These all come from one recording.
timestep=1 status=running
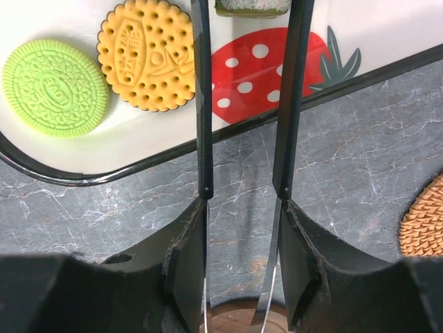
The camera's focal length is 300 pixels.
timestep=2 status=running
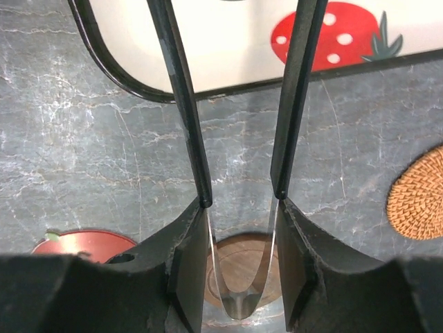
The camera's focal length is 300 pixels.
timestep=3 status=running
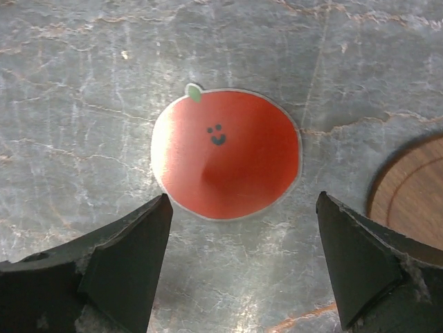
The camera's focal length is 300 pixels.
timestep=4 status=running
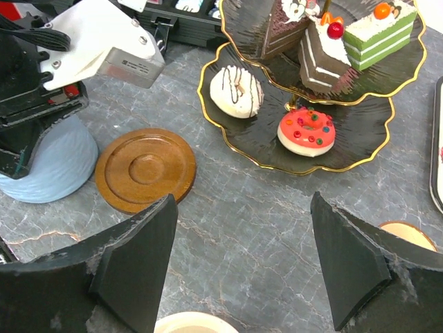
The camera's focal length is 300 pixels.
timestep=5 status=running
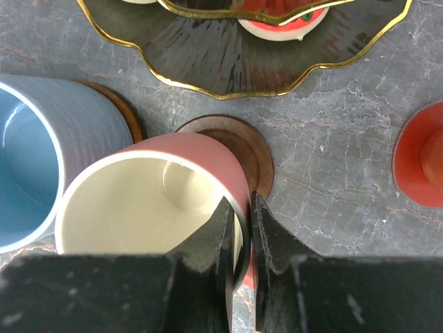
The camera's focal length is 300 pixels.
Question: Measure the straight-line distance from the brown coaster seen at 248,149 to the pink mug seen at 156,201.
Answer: 3.3 inches

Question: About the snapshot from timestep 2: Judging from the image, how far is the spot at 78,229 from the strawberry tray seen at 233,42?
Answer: 6.9 inches

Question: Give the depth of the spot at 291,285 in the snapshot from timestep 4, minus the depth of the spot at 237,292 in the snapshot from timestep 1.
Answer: 3.1 inches

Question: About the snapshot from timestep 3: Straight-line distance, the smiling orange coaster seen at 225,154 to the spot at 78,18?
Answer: 4.3 inches

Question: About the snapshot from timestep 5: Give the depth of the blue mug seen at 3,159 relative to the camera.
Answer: 9.1 inches

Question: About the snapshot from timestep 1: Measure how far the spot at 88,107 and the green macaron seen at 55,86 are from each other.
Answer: 0.6 inches

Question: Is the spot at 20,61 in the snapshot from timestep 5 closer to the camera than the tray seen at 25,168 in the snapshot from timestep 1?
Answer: no

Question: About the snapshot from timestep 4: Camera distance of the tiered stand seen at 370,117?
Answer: 14.3 inches

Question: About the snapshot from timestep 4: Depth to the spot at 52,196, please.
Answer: 12.5 inches

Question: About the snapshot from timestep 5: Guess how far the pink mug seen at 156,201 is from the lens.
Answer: 7.4 inches

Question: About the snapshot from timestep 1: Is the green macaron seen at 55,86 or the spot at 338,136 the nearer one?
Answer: the green macaron seen at 55,86

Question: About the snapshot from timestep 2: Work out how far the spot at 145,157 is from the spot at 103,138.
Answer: 1.1 inches

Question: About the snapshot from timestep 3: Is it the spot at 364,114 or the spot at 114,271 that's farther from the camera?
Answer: the spot at 364,114

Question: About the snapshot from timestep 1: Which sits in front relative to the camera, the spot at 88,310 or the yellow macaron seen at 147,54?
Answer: the spot at 88,310

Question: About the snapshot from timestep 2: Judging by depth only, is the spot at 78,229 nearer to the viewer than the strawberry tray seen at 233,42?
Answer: no

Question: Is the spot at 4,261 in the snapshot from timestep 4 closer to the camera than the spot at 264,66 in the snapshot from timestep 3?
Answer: no

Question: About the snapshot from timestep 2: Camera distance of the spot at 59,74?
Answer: 7.1 inches

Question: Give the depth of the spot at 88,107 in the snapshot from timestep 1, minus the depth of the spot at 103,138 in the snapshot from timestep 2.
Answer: -2.1 inches

